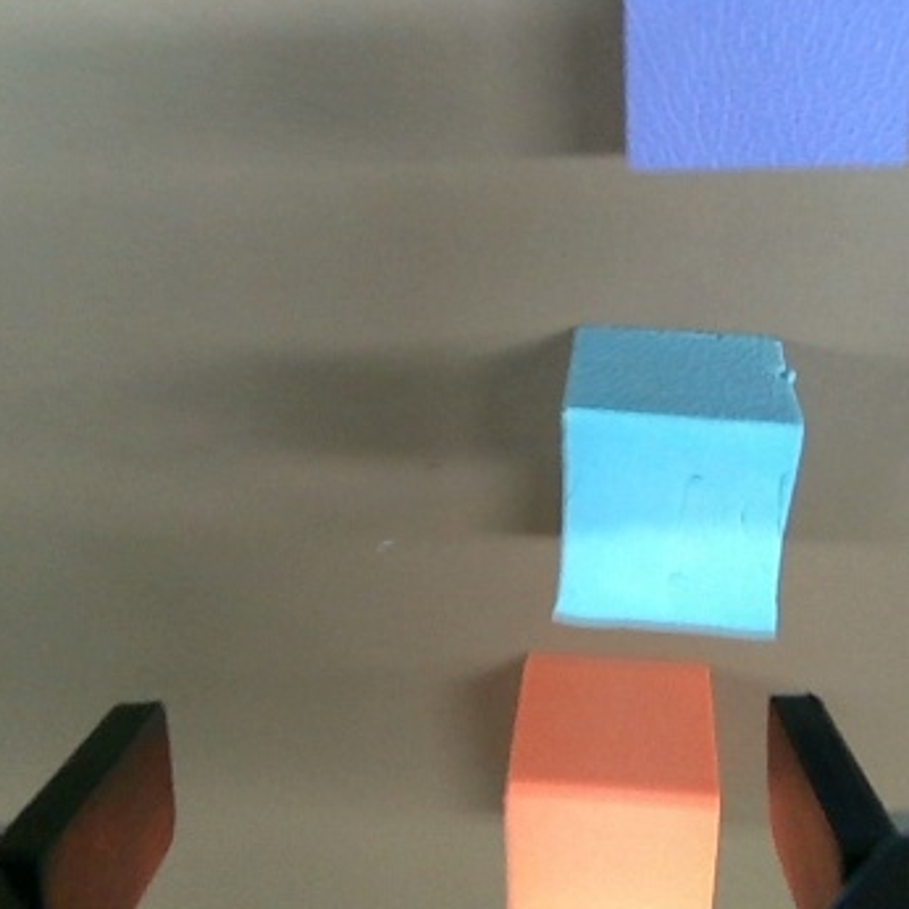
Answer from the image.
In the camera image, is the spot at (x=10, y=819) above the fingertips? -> no
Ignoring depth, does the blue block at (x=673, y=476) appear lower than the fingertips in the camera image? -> no
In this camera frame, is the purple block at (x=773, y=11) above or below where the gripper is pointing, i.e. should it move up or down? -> up
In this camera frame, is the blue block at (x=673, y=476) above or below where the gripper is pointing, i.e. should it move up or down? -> up
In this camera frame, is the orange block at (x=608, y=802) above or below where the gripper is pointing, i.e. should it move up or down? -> down
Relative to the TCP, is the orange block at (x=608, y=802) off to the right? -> yes
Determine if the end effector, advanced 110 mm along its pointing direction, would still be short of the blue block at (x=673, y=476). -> no
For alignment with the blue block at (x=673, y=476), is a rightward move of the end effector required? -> yes
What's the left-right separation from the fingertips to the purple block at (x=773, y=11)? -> right 60 mm
